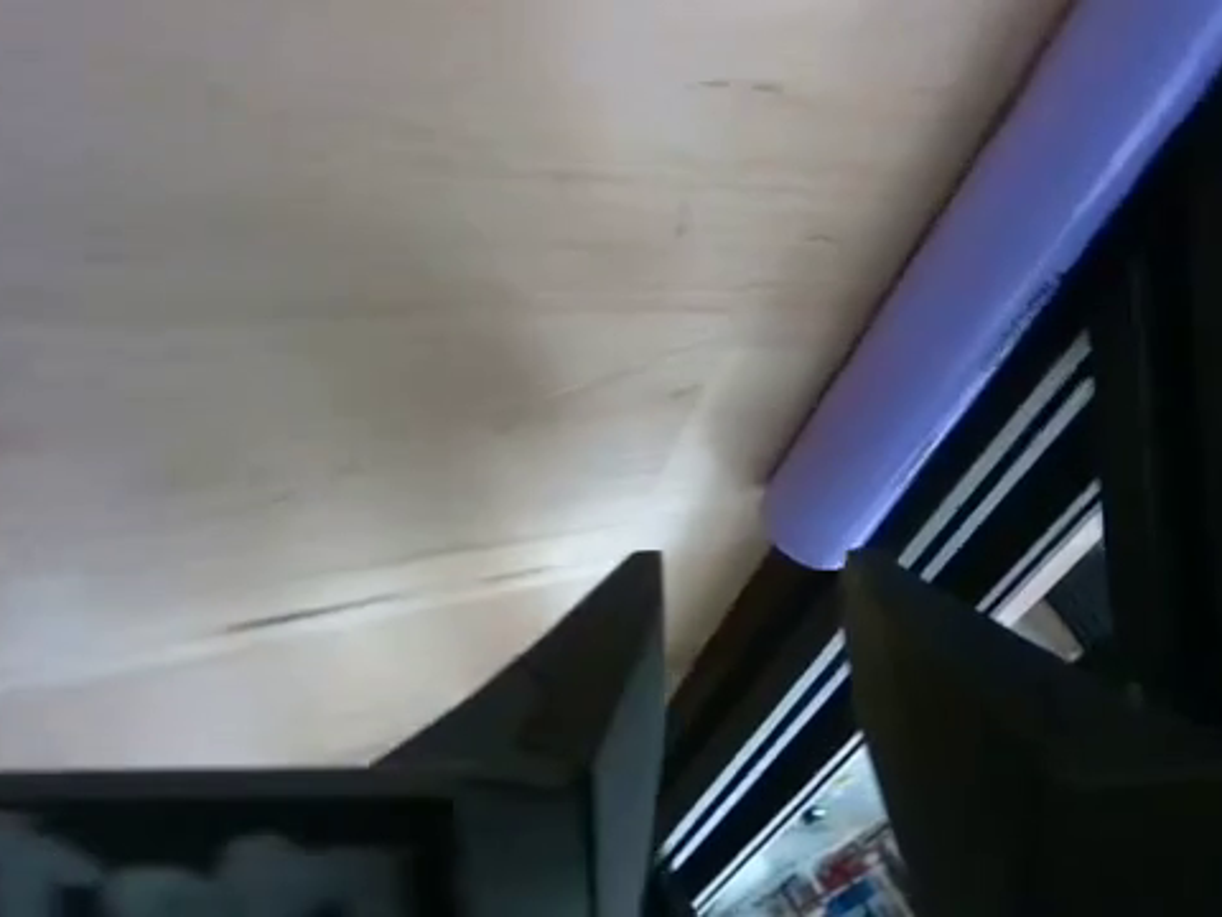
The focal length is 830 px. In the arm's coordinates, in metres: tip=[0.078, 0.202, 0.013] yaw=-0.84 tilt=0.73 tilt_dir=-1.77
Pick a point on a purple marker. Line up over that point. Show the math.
Purple marker: pixel (1001, 284)
Spot straight below the gripper: (674, 444)
Offset right in the image ≈ 0.042 m
Offset up in the image ≈ 0.026 m
Image right, in the arm's axes = (cos(yaw), sin(yaw)) = (cos(-0.84), sin(-0.84)) = (0.667, -0.745)
Image up, in the arm's axes = (-sin(yaw), cos(yaw)) = (0.745, 0.667)
Move = offset right * image right + offset up * image up = 0.042 * (0.667, -0.745) + 0.026 * (0.745, 0.667) = (0.047, -0.014) m
Goal = tip + move = (0.078, 0.202) + (0.047, -0.014) = (0.125, 0.188) m
Length of the move = sqrt(0.047^2 + (-0.014)^2) = 0.049 m
Lined up before the move (within 0.02 m)? 0.049 >= 0.02, so no
